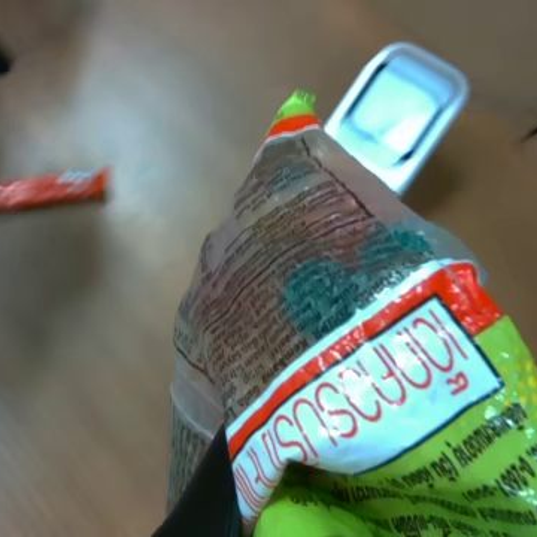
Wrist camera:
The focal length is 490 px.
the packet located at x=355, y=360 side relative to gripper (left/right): right
